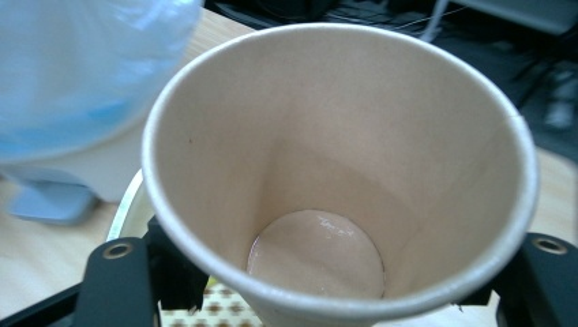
Q: Between pixel (32, 281) and pixel (123, 52), which is further from where the shot was taken?
A: Pixel (32, 281) sits farther back.
Q: Pixel (296, 52) is how far from the camera? No need to be exact.
A: The depth is 4 inches.
Q: How far is pixel (304, 78) from pixel (82, 273)? No need to be exact.
A: roughly 12 inches
Q: Quick one: depth of pixel (304, 78)? No need to be exact.
A: About 4 inches from the camera.
Q: Depth-wise, pixel (82, 273) or pixel (57, 60): which comes first?
A: pixel (57, 60)
Q: Estimate the true distance between pixel (32, 281) and pixel (123, 52). No need to be exact.
A: Approximately 9 inches.
Q: depth from camera for pixel (142, 38)
No need to be exact.
A: Roughly 8 inches from the viewpoint.
